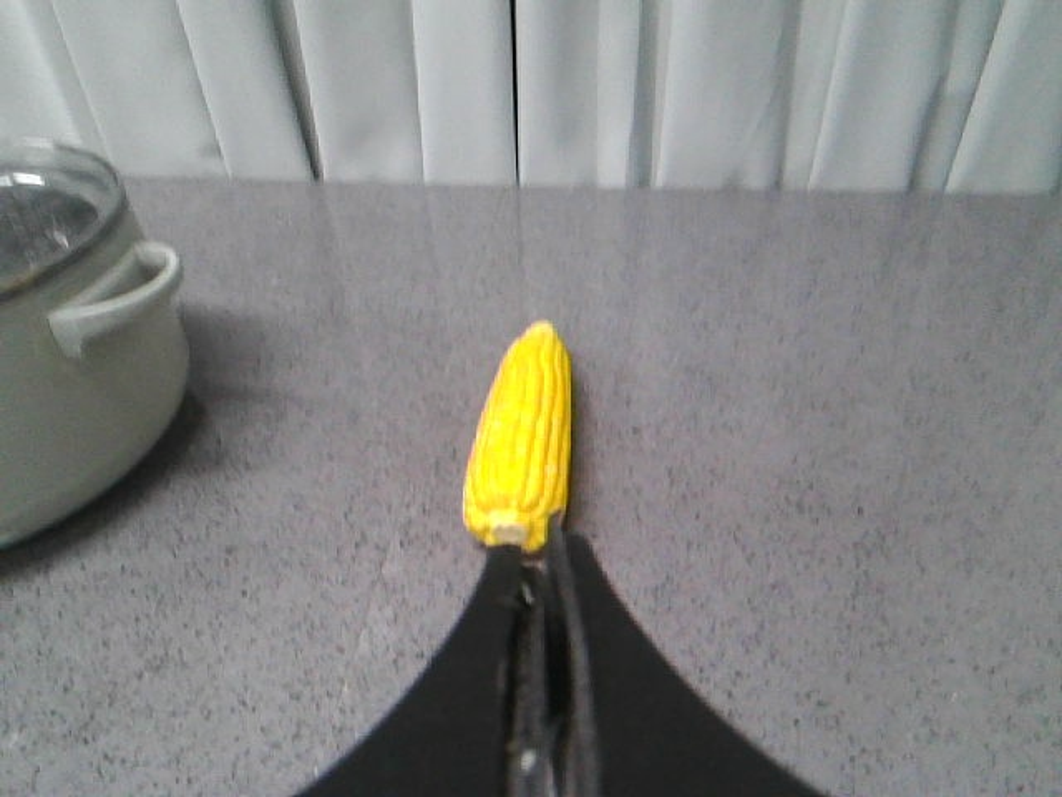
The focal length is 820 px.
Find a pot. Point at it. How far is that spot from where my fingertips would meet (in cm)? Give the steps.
Where the fingertips would meet: pixel (547, 603), depth ≈ 11.7 cm
Pot: pixel (93, 347), depth ≈ 38.7 cm
Ahead = object depth - fingertip depth = 38.7 - 11.7 = 27.0 cm
Right of the fingertips ≈ -20.6 cm
Down from the fingertips ≈ -4.7 cm
Straight-line distance = √(ahead² + right² + down²) = √(27.0² + (-20.6)² + (-4.7)²) = 34.3 cm
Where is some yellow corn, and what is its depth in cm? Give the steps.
Pixel: (521, 449)
Edges: (479, 427), (569, 442)
Span in pixels = √((569 - 479)² + (442 - 427)²) = 91 px
Actual span ≈ 4.7 cm
Distance = focal length × actual span / span in pixels = 820 × 4.7 / 91 = 42.4 cm
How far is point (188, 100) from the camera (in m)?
0.758
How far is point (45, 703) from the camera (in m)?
0.346
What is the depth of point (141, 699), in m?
0.346
